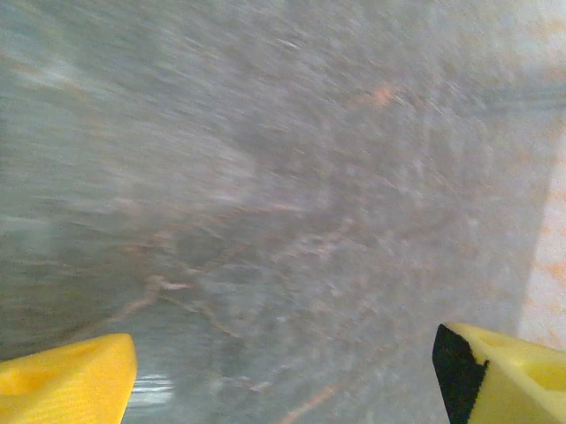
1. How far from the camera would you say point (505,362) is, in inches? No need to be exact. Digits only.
3
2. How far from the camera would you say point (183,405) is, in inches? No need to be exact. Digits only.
5
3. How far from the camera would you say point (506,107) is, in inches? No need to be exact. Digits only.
14
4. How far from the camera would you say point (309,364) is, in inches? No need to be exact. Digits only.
7
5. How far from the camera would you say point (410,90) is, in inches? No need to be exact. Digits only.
8
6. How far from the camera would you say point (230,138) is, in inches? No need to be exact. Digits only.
5
